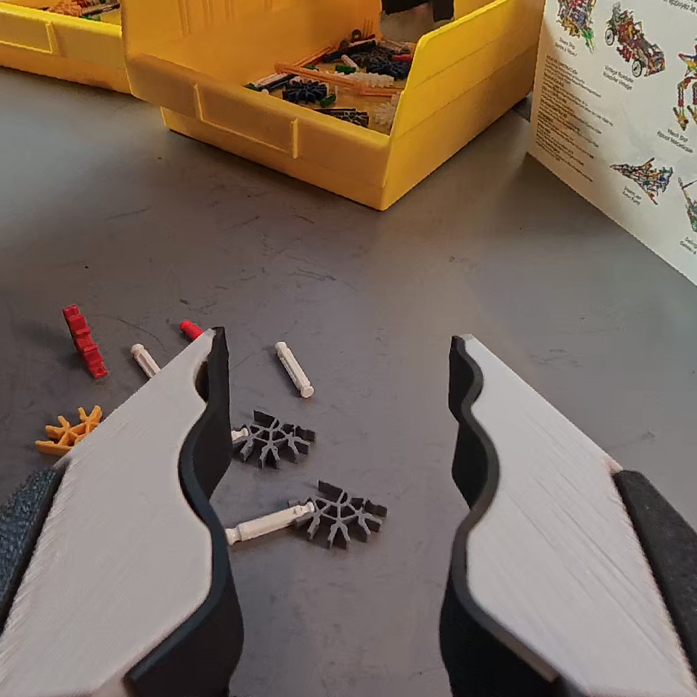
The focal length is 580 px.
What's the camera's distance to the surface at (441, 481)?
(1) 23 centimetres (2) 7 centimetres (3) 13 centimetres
(1)
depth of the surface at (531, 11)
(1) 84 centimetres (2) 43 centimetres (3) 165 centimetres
(2)
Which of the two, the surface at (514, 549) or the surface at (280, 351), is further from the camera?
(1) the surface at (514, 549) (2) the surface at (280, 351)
(2)
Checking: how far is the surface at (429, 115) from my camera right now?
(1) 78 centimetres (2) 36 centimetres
(2)
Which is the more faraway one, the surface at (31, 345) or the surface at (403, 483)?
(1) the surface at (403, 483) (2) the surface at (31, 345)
(2)
